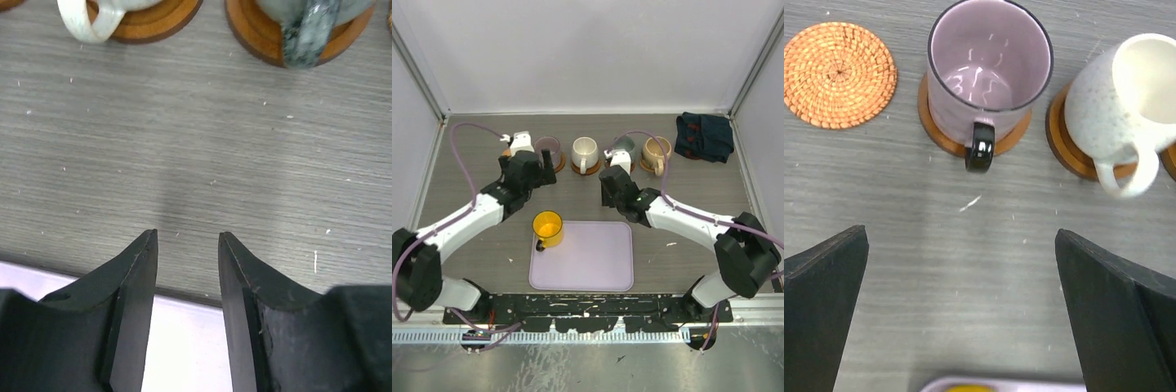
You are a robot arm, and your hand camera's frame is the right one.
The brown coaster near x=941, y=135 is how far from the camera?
~28.9 cm.

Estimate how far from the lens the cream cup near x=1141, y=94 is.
~28.0 cm.

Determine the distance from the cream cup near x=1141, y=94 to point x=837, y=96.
~26.8 cm.

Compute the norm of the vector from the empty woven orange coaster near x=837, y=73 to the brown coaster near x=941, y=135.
~11.3 cm.

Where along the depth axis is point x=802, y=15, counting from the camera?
~29.7 cm.

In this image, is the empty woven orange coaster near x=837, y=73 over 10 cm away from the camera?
Yes.

